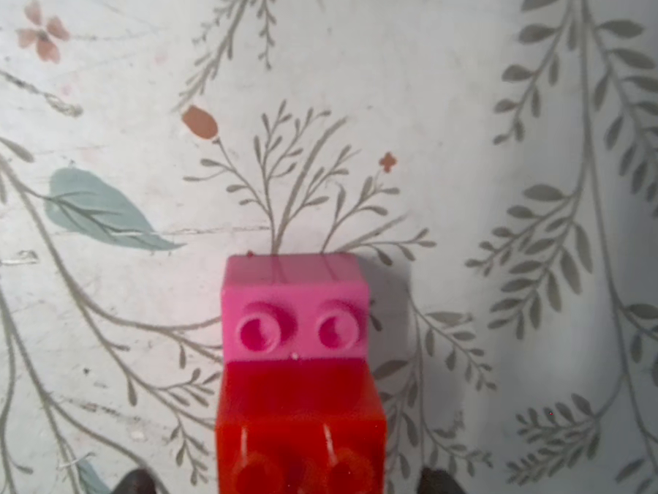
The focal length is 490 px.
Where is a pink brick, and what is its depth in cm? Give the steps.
Position in the image: (292, 298)
Edge pixels: (222, 309), (368, 306)
Size in the image = √((368 - 222)² + (309 - 306)²) = 146 px
True size ≈ 3.1 cm
Distance from the camera = focal length × true size / size in the image = 490 × 3.1 / 146 = 10.4 cm
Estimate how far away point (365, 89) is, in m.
0.114
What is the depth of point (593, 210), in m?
0.124
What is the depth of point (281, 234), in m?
0.121
